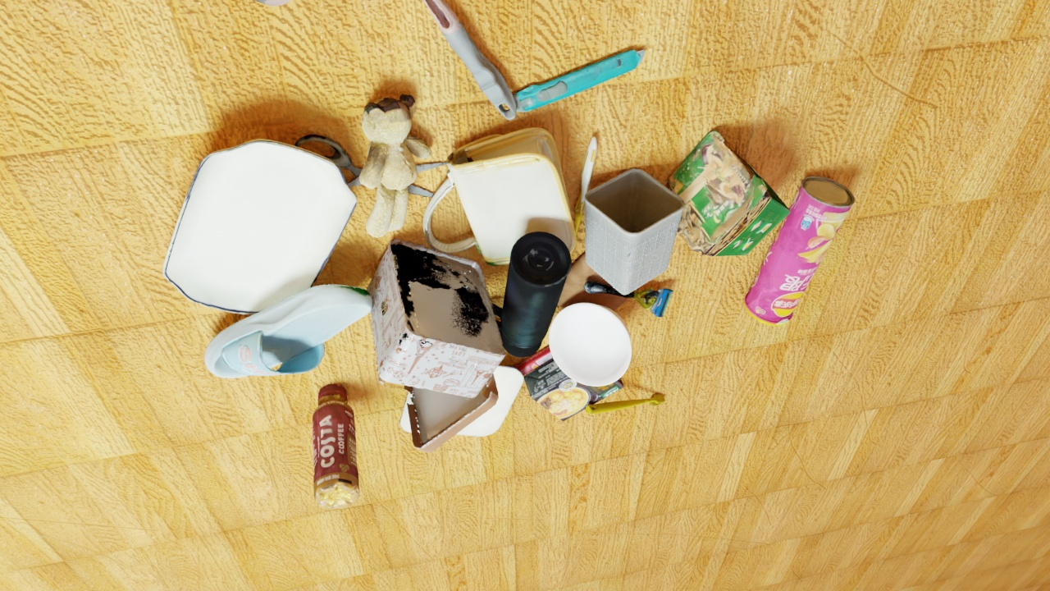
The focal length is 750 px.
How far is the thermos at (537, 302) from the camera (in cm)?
92.9
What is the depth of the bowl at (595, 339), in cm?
102.8
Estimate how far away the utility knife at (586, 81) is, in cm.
80.1
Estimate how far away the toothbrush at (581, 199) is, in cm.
91.9
